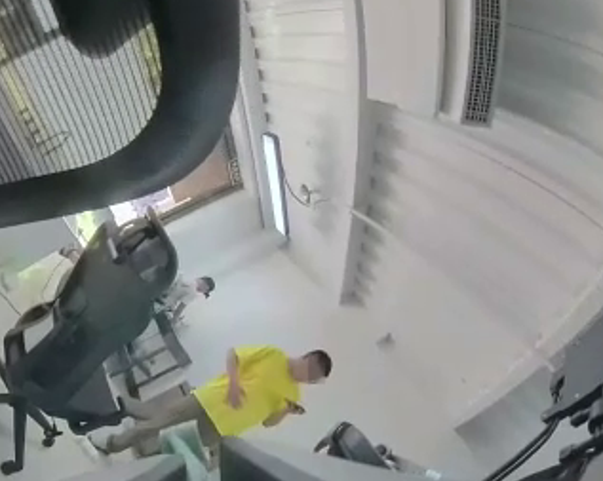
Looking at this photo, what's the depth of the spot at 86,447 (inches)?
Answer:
57.5 in
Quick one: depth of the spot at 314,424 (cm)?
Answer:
319.7 cm
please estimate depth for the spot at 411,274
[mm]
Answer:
3442 mm
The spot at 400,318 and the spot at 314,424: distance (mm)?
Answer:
1787 mm
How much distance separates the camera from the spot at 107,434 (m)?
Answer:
1.837 m
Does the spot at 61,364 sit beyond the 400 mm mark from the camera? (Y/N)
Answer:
Y
